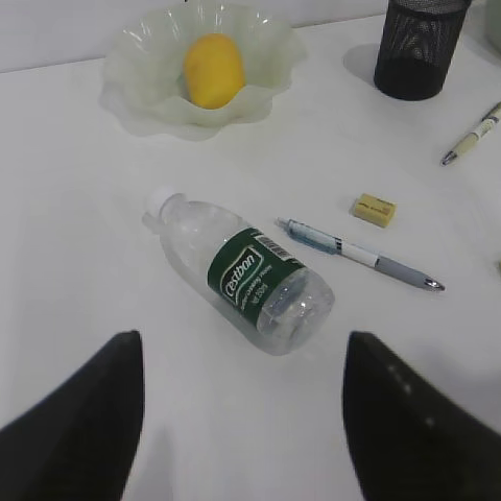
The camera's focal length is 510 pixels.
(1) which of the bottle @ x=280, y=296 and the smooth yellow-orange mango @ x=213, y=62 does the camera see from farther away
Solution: smooth yellow-orange mango
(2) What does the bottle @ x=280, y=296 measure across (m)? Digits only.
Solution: 0.056
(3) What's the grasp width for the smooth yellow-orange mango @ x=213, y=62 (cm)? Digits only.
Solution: 6.3
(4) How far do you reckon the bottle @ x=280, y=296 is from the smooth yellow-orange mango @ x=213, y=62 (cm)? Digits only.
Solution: 29.5
